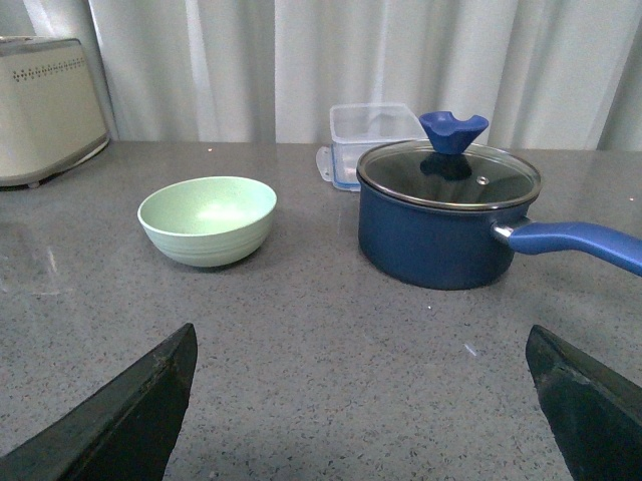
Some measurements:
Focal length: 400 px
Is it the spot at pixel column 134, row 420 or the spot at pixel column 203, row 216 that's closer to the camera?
The closer one is the spot at pixel column 134, row 420.
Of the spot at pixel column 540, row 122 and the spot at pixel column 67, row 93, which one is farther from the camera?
I'd go with the spot at pixel column 540, row 122.
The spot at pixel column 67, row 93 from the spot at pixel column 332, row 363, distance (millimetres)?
Around 607 mm.
